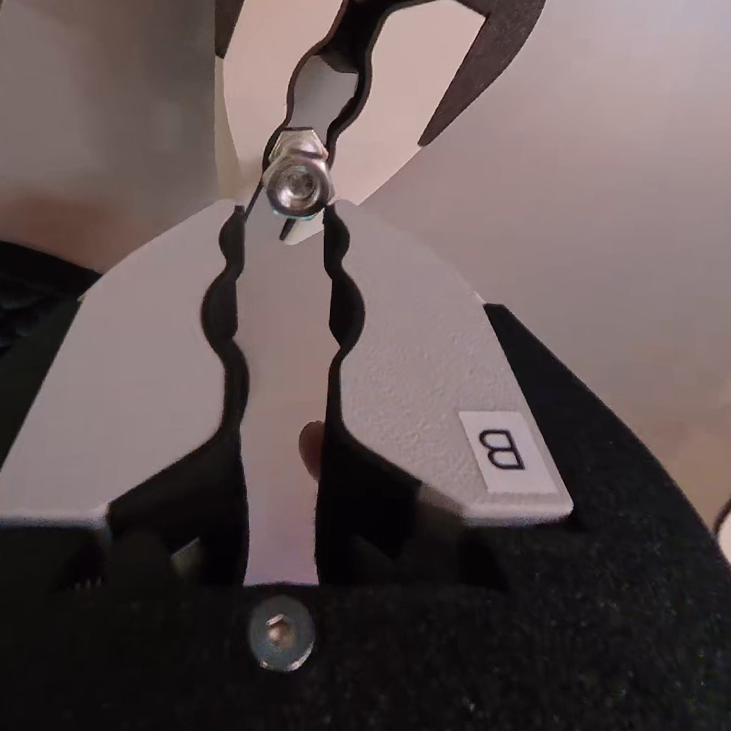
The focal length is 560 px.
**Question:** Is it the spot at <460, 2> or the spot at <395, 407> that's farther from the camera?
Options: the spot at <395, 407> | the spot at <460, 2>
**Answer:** the spot at <460, 2>

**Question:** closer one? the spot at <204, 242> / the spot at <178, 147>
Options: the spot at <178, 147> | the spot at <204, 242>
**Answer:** the spot at <204, 242>

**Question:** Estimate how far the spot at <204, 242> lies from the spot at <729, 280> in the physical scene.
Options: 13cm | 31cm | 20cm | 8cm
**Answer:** 31cm

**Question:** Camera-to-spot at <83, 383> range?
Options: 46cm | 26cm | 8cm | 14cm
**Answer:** 8cm

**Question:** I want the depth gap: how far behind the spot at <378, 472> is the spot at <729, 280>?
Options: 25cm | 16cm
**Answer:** 25cm

